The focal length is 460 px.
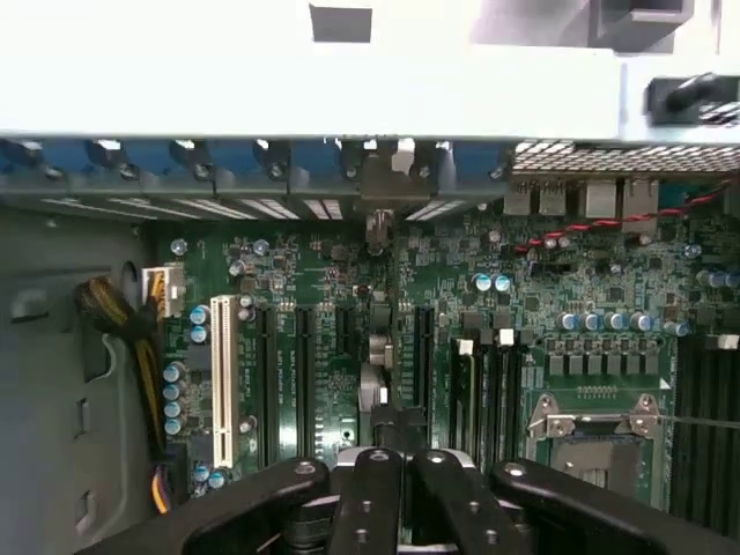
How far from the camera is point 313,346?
236 mm

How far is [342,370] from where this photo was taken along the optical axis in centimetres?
23.9

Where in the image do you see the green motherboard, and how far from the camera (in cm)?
(290,266), 23.6 cm

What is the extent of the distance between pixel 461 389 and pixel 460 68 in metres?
0.184

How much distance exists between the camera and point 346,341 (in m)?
0.233

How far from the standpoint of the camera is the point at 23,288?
14.7 cm

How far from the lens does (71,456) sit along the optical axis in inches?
6.77

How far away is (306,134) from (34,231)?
122 millimetres

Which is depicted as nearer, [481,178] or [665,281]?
[481,178]

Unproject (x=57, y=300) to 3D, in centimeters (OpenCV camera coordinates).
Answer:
(-11.3, 0.6, 16.4)

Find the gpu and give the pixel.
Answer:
[378, 360]

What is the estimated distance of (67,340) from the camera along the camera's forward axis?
0.558 ft

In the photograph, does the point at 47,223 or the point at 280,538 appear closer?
the point at 280,538

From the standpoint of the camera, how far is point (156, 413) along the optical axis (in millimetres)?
230

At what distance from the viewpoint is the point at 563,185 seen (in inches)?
8.65

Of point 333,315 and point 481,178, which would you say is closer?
point 481,178

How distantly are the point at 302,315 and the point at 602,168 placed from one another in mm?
154

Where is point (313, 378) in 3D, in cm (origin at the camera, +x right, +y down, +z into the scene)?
(-2.9, 5.0, 23.8)

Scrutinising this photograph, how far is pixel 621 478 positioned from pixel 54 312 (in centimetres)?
28.3
